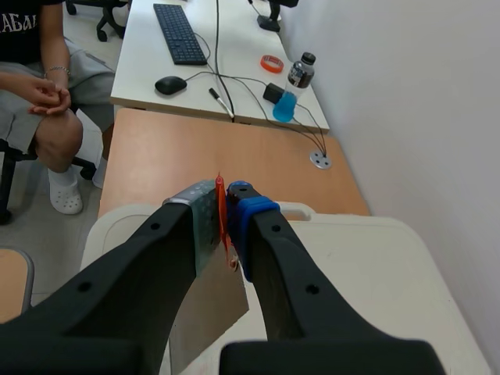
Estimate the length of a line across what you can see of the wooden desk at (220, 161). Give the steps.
Actual span ≈ 68.6 cm
Edges: (108, 162), (347, 161)
Apparent span = √((347 - 108)² + (162 - 161)²) = 239 px
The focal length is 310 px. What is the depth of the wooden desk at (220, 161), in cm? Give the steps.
Distance from the camera = focal length × actual span / apparent span = 310 × 68.6 / 239 = 89.0 cm
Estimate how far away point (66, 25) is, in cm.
207.5
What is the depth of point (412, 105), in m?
0.750
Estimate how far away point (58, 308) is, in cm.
5.7
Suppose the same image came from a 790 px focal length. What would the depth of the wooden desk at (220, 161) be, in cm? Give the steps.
Distance from the camera = focal length × actual span / apparent span = 790 × 68.6 / 239 = 226.8 cm
